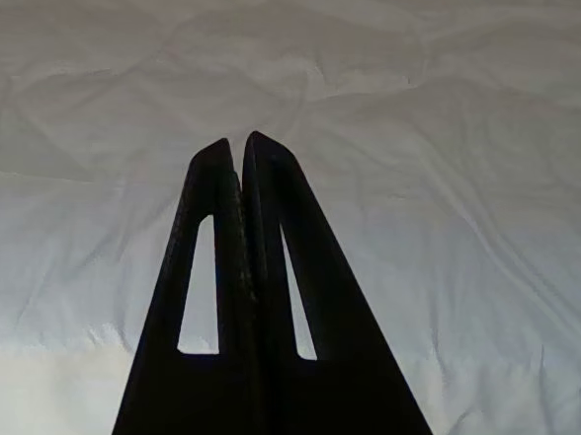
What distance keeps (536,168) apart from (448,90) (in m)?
0.13

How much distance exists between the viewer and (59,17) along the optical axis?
2.416ft

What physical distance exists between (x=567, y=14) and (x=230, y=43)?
1.306 feet

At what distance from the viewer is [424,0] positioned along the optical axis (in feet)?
2.66

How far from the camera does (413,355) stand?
1.646 feet

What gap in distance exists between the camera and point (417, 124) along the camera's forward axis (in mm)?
643

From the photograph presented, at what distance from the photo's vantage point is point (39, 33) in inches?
27.87

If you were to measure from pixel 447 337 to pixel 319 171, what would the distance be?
17.4cm

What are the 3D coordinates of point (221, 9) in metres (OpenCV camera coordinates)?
(-0.083, -0.253, 0.769)

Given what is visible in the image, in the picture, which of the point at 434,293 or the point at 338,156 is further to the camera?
the point at 338,156

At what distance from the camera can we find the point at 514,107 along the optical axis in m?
0.68

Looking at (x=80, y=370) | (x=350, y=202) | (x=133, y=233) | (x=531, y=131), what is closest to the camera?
(x=80, y=370)

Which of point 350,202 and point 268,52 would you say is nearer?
point 350,202

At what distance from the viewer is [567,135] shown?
0.65 meters

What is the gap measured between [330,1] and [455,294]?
43.5cm

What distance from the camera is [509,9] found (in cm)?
80.4

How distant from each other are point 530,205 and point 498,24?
0.980 ft

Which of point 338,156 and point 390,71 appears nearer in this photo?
point 338,156

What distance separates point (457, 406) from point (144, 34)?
50.1cm

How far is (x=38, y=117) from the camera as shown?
0.60m

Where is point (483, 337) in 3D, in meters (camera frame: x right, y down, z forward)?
(0.139, 0.088, 0.508)

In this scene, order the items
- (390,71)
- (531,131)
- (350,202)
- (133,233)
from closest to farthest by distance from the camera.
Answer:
(133,233)
(350,202)
(531,131)
(390,71)

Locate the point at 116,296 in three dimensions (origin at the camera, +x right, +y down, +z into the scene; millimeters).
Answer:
(-133, 61, 482)
